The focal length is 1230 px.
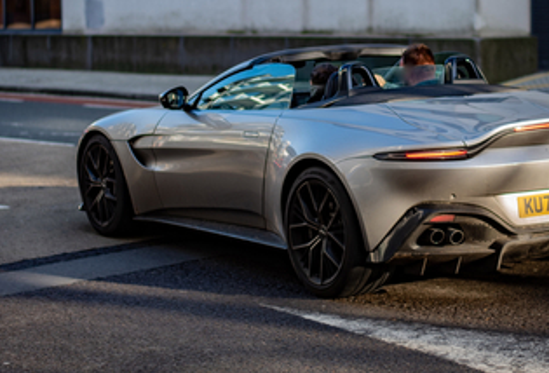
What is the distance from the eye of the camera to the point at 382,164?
6159 mm

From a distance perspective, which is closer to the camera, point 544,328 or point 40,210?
point 544,328

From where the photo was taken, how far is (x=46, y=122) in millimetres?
17787

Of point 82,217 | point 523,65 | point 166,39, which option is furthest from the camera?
point 166,39

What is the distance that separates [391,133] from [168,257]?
7.38ft

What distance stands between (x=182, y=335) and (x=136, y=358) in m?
0.41

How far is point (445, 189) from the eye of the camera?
6.05 metres

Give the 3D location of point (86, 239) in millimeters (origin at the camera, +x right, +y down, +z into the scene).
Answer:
(-1297, 365, 8624)

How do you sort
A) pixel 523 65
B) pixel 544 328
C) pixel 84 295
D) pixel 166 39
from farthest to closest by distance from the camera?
pixel 166 39
pixel 523 65
pixel 84 295
pixel 544 328

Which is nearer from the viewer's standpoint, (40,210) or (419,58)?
(419,58)

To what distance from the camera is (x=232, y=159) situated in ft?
24.3

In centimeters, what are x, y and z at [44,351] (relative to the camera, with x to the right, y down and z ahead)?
(-106, 76, 582)

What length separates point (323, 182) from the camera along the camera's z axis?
21.2 feet

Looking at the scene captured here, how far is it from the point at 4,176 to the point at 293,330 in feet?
21.2

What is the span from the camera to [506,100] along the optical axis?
676 centimetres

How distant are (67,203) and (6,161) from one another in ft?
10.2

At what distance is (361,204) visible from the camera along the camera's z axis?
620 centimetres

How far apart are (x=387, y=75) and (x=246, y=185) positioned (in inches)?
53.2

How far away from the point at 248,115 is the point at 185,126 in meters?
0.67

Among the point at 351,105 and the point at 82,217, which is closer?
the point at 351,105

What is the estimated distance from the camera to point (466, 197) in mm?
6056

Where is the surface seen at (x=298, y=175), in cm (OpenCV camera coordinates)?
(13, -6, 675)

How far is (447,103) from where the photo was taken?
6710 mm
